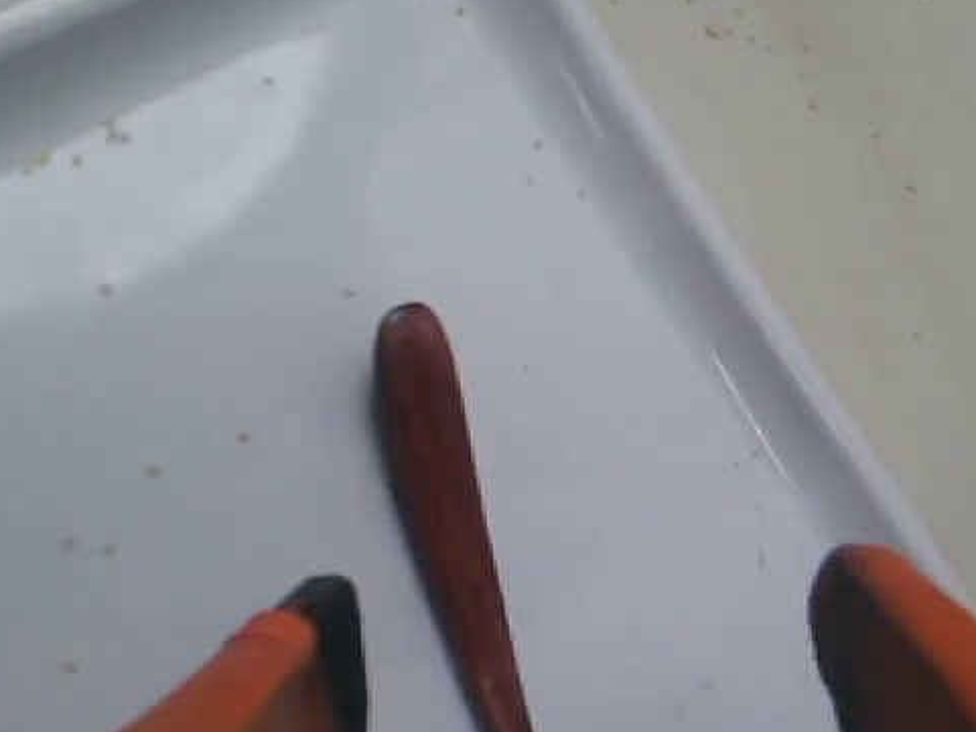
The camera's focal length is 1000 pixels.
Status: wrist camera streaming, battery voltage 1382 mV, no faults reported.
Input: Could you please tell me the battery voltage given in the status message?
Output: The battery voltage is 1382 mV.
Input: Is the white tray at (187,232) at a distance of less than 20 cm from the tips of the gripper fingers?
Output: yes
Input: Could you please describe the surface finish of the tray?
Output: Smooth and glossy
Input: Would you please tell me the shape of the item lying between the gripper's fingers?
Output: It is long and slender, with a rounded end and a gradual taper.
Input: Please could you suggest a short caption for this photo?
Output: Gripper reaching for a reddish-brown utensil
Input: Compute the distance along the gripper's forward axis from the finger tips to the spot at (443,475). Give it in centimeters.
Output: 6.3 cm
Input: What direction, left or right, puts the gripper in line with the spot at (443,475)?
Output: left
